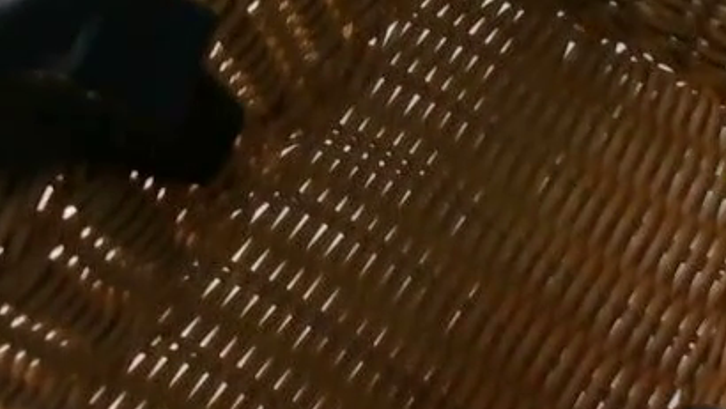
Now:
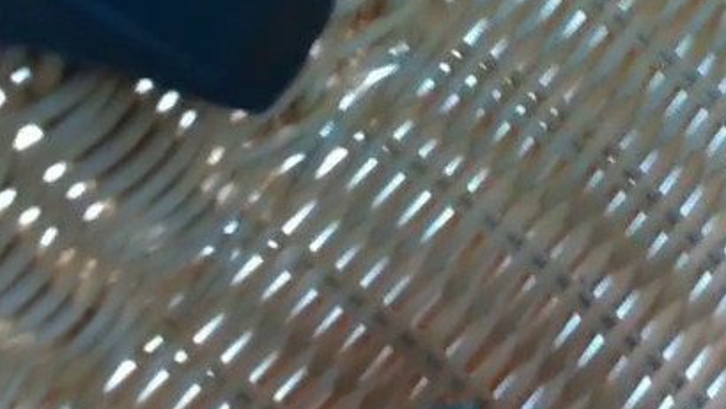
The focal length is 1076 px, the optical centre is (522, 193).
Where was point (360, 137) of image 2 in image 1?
[277, 194]
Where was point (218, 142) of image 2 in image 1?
[183, 207]
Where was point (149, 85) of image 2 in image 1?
[136, 174]
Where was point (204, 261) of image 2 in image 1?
[184, 284]
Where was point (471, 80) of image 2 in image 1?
[347, 148]
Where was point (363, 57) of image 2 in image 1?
[272, 142]
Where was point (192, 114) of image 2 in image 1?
[163, 190]
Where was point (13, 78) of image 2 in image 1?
[57, 178]
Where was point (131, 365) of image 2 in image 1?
[143, 355]
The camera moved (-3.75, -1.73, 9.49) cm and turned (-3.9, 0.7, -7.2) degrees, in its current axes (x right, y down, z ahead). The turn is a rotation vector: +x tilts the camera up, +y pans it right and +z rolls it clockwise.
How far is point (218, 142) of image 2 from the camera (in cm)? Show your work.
In image 1: (183, 207)
Lens distortion: small
With the camera's turn undone = (183, 207) rotated by (3.9, -0.7, 7.2) degrees = (173, 90)
Shift in y = 90 - 142 = -52 px
Pixels from centre = 90 - 193 = -103 px
Depth = (focal length · move down - pixels from centre · move ahead) / shift = (1076 · (-1.73) - (-103) · 9.49) / (-52) = (-1861.48 - (-977.47)) / (-52) = -884.01 / (-52) = 17.0 cm
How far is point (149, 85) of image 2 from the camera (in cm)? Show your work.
In image 1: (136, 174)
Lens distortion: small
With the camera's turn undone = (136, 174) rotated by (3.9, -0.7, 7.2) degrees = (129, 51)
Shift in y = 51 - 85 = -34 px
Pixels from centre = 51 - 193 = -142 px
Depth = (focal length · move down - pixels from centre · move ahead) / shift = (1076 · (-1.73) - (-142) · 9.49) / (-34) = (-1861.48 - (-1347.58)) / (-34) = -513.9 / (-34) = 15.1 cm
